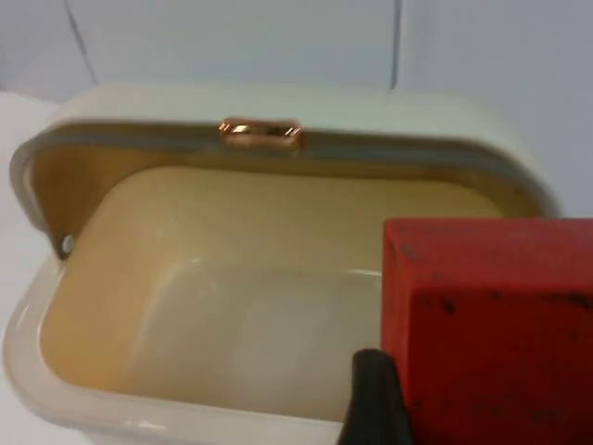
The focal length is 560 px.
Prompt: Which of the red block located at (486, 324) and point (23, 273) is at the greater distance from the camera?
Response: Point (23, 273)

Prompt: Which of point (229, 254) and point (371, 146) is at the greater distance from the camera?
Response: Point (229, 254)

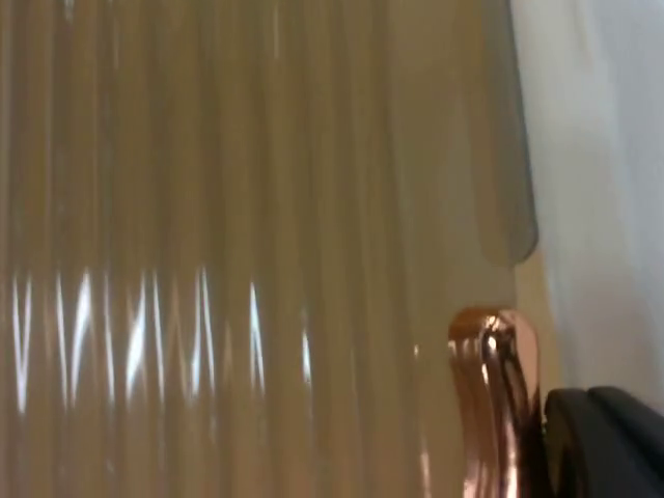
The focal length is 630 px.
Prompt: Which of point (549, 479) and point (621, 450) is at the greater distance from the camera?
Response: Point (549, 479)

